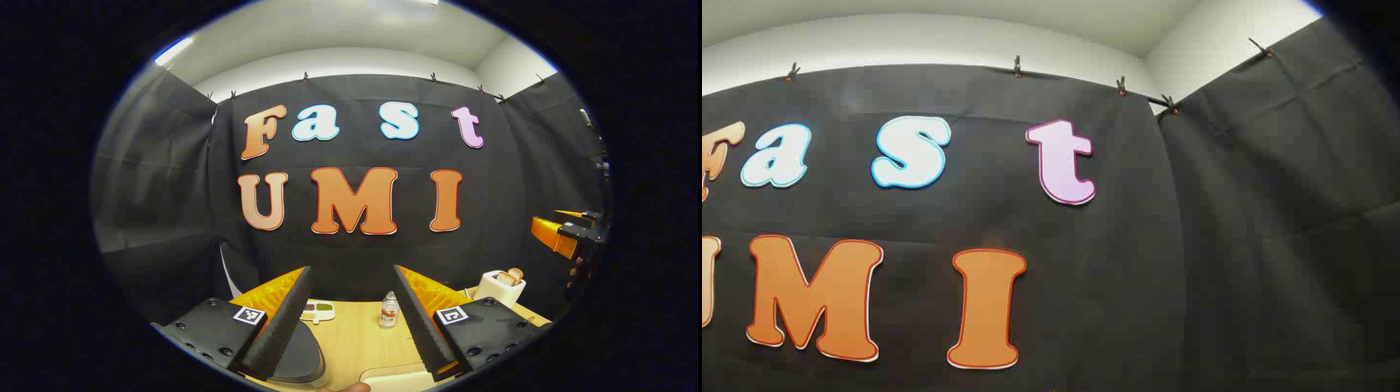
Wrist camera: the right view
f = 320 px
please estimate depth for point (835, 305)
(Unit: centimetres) 53.2 cm
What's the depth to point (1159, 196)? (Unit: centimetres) 95.5 cm
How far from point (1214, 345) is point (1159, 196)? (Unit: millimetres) 515 mm
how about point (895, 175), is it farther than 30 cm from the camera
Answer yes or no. yes
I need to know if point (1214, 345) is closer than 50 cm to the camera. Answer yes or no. no
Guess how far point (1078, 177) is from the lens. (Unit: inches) 35.5 in
